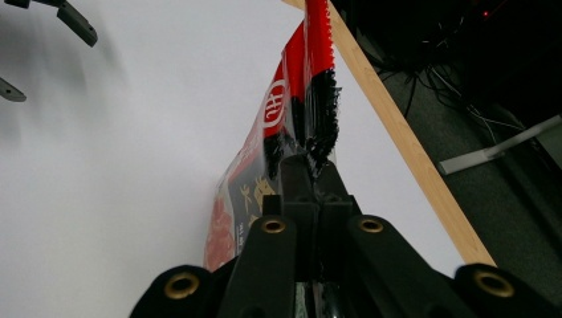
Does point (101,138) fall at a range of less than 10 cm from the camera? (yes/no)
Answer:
no
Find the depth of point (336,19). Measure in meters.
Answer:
Depth: 0.551 m.
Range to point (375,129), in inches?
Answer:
Somewhere near 17.4 in.
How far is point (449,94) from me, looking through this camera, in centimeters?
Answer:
172.2 cm or so.
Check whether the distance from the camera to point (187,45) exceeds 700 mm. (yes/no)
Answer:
no
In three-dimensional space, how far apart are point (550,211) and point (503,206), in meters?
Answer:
Around 0.351 m, point to point.
